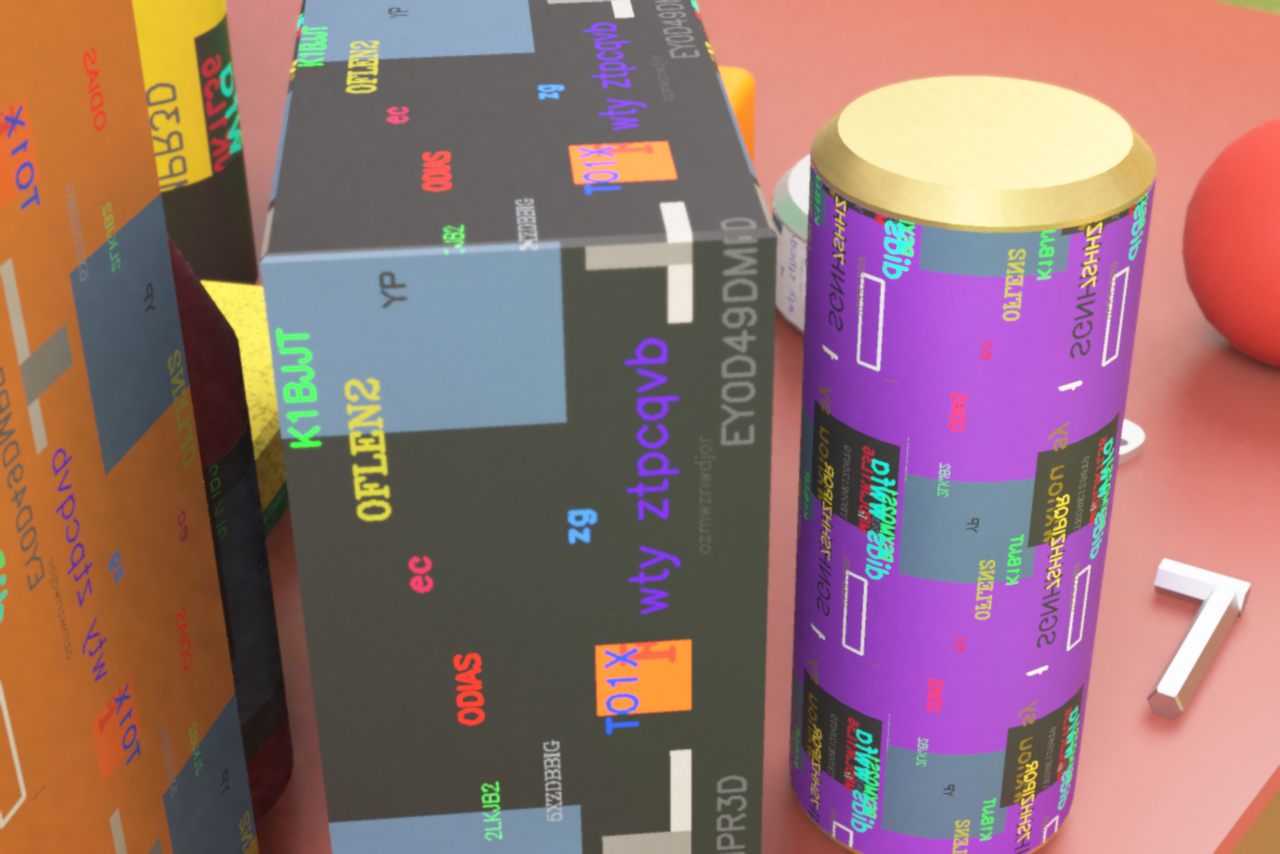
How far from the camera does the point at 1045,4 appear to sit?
0.754m

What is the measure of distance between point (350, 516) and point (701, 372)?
4.6 cm

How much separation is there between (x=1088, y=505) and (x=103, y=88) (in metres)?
0.166

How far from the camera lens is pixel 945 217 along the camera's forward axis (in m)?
0.288

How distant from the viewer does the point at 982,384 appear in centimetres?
30.0

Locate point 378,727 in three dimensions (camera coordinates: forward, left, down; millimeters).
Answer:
(257, 34, 39)

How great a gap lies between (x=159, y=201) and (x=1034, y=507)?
0.465 feet

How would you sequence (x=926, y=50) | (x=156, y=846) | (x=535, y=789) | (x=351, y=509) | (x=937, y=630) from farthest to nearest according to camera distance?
(x=926, y=50)
(x=937, y=630)
(x=156, y=846)
(x=535, y=789)
(x=351, y=509)

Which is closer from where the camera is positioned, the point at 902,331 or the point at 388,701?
the point at 388,701

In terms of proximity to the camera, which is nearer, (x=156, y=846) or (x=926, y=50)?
(x=156, y=846)

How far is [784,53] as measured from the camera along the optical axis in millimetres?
712

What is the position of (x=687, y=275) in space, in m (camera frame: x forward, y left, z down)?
(0.228, -0.005, -0.017)

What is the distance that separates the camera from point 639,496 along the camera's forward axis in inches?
9.55

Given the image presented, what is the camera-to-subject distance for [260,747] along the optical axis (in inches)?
14.38

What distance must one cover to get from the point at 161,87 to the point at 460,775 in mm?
294

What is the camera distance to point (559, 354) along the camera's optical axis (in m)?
0.231

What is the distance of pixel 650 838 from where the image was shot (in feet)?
0.891
